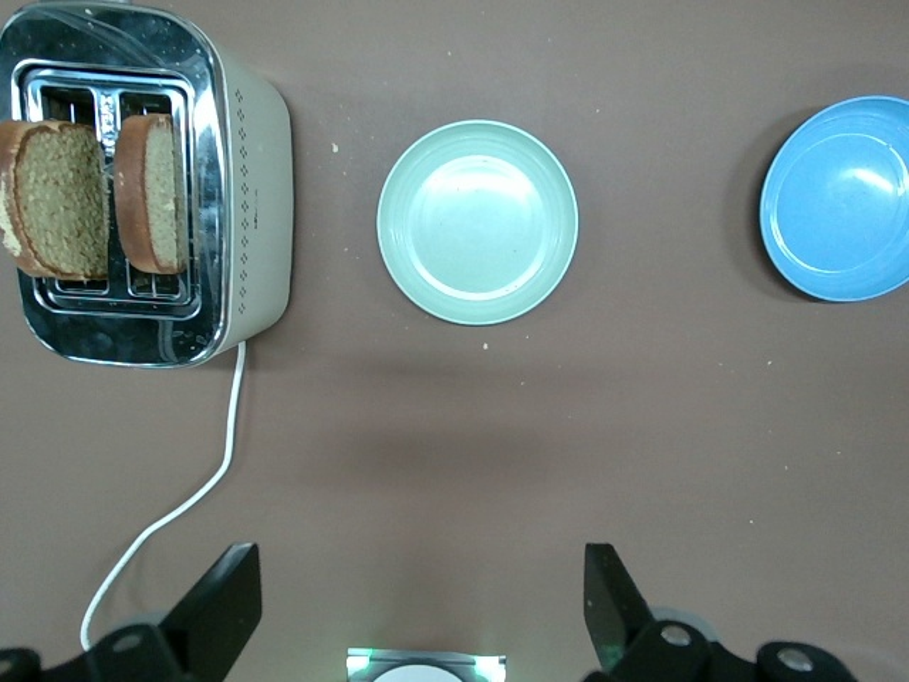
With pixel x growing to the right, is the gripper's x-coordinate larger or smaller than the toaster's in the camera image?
larger
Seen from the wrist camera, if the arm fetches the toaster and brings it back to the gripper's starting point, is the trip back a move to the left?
no
